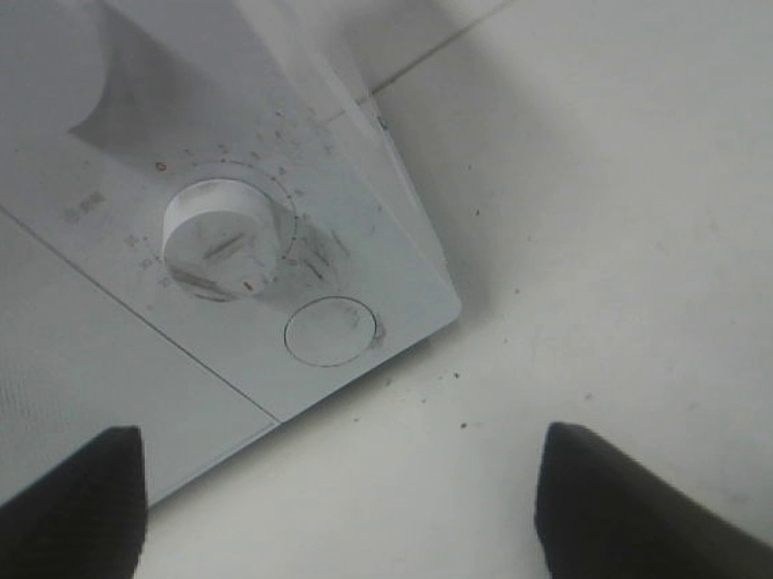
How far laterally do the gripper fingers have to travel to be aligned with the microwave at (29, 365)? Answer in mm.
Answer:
left: 110 mm
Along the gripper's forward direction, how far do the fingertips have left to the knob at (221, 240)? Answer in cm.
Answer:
9.8 cm
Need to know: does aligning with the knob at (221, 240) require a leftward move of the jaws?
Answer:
yes
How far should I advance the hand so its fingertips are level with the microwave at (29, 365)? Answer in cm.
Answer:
12.3 cm
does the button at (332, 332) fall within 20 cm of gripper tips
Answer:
yes
